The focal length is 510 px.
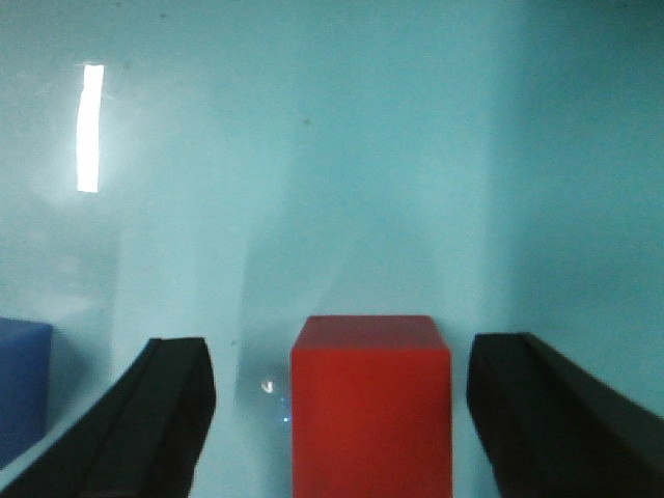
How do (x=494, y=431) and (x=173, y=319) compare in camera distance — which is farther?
(x=173, y=319)

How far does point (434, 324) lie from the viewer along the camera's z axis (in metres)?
0.14

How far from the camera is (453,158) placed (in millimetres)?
146

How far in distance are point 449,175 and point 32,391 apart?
5.23 inches

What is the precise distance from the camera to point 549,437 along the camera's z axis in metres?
0.08

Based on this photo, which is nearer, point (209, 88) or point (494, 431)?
point (494, 431)

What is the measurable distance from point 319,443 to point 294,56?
10.3cm

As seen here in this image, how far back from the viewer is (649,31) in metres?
0.14

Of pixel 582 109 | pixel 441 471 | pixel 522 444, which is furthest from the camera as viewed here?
pixel 582 109

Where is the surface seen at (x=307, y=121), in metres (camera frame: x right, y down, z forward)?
(-0.007, -0.032, 0.147)

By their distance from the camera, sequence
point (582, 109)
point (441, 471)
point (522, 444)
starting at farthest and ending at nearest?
point (582, 109), point (441, 471), point (522, 444)

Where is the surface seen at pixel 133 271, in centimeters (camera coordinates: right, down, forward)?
(-5.8, 1.1, 15.1)

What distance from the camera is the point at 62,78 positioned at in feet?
0.49

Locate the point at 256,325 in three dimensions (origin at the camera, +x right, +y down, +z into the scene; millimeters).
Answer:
(-22, 27, 150)

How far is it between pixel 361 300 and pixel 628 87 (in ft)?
0.31

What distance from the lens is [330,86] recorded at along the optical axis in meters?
0.15

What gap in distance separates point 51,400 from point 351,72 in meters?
0.13

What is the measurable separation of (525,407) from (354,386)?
0.04 meters

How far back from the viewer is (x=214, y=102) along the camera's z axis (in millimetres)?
148

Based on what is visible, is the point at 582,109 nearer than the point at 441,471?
No

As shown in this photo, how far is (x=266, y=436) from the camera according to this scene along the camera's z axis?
5.95 inches

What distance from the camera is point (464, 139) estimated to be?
14.6cm

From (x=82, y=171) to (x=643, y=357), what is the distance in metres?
0.17
